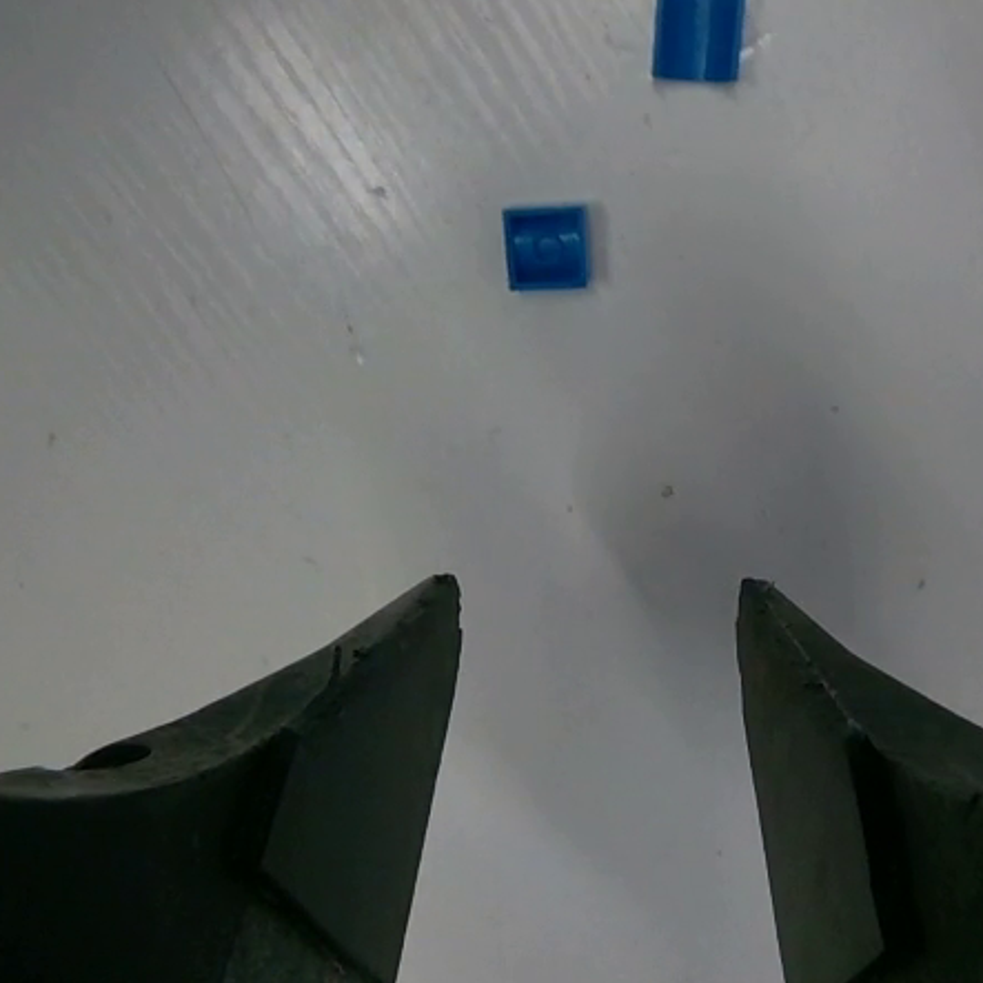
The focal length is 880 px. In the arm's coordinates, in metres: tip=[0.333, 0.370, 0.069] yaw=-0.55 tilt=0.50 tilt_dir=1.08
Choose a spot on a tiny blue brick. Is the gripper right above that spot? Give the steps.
Tiny blue brick: at (546, 238)
Spot straight below the gripper: (612, 485)
Gap right in the image ≈ -0.012 m
Gap up in the image ≈ 0.055 m
Image right, in the arm's axes = (cos(yaw), sin(yaw)) = (cos(-0.55), sin(-0.55)) = (0.853, -0.523)
Image up, in the arm's axes = (-sin(yaw), cos(yaw)) = (0.523, 0.853)
Move = gap right × image right + gap up × image up = -0.012 × (0.853, -0.523) + 0.055 × (0.523, 0.853) = (0.019, 0.053) m
Goal = tip + move = (0.333, 0.370) + (0.019, 0.053) = (0.352, 0.423) m
Length of the move = √(0.019² + 0.053²) = 0.056 m
Lined up (within 0.02 m)? 0.056 ≥ 0.02, so no
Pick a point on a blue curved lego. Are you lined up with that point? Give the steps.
Blue curved lego: at (700, 18)
Spot straight below the gripper: (612, 485)
Gap right in the image ≈ 0.017 m
Gap up in the image ≈ 0.094 m
Image right, in the arm's axes = (cos(yaw), sin(yaw)) = (cos(-0.55), sin(-0.55)) = (0.853, -0.523)
Image up, in the arm's axes = (-sin(yaw), cos(yaw)) = (0.523, 0.853)
Move = gap right × image right + gap up × image up = 0.017 × (0.853, -0.523) + 0.094 × (0.523, 0.853) = (0.064, 0.071) m
Goal = tip + move = (0.333, 0.370) + (0.064, 0.071) = (0.397, 0.441) m
Length of the move = √(0.064² + 0.071²) = 0.096 m
Lined up (within 0.02 m)? 0.096 ≥ 0.02, so no
